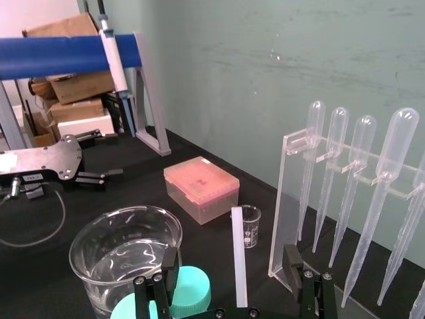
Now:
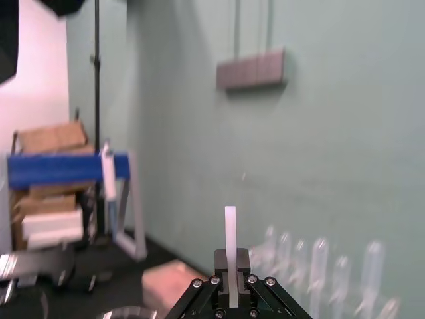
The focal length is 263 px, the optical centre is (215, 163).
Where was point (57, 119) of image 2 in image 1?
[68, 15]
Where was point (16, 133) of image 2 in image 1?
[25, 31]
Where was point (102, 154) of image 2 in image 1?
[101, 33]
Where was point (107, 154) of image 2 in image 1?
[107, 33]
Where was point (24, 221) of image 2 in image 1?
[58, 125]
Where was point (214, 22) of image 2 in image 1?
out of view
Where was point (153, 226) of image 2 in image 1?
[180, 125]
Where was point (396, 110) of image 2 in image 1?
out of view
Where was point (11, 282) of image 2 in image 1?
[15, 179]
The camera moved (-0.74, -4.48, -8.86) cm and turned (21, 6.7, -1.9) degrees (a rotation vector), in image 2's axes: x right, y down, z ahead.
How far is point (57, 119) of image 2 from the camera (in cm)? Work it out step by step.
Same point in image 1: (68, 15)
Lens distortion: small
Corrected for the turn = (68, 15) rotated by (-21, -6.7, 1.9) degrees = (50, 114)
Shift in x = 50 - 57 = -7 px, too small to triangulate
Depth by eye ≈ 232.0 cm
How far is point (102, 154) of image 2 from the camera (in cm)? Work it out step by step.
Same point in image 1: (101, 33)
Lens distortion: small
Corrected for the turn = (101, 33) rotated by (-21, -6.7, 1.9) degrees = (80, 131)
Shift in y = 131 - 154 = -23 px
Pixels from centre = 131 - 163 = -32 px
Depth = (focal length * move down - pixels from centre * move ahead) / shift = (263 * (-4.48) - (-32) * (-8.86)) / (-23) = (-1178.24 - 283.52) / (-23) = -1461.76 / (-23) = 63.6 cm
